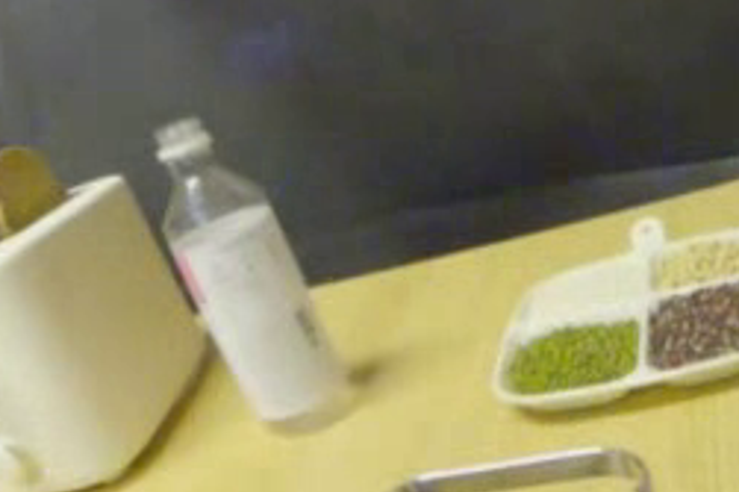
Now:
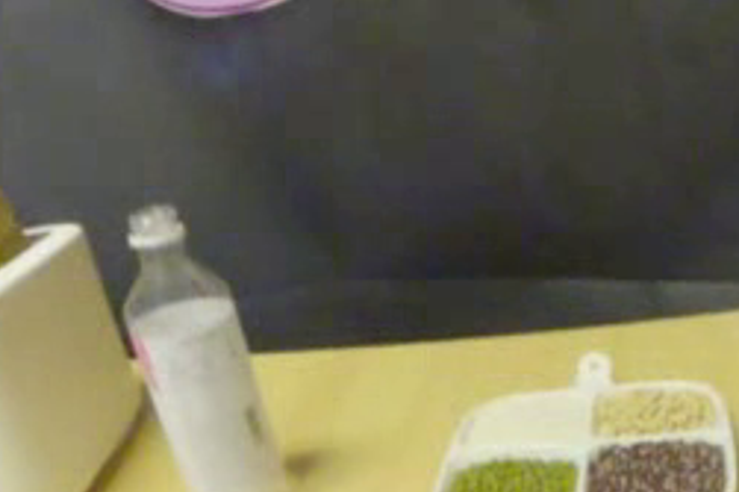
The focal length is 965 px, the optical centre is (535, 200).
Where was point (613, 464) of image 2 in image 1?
[674, 312]
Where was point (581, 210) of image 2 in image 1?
[622, 100]
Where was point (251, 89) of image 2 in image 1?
[277, 34]
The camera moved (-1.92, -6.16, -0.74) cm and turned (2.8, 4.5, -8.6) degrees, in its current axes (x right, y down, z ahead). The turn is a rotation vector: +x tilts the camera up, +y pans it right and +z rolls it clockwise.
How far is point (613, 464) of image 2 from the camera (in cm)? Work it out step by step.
In image 1: (674, 312)
Lens distortion: too large to triangulate
Estimated depth ≈ 47.8 cm
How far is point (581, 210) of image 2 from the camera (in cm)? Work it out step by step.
In image 1: (622, 100)
Lens distortion: too large to triangulate
Estimated depth ≈ 85.8 cm
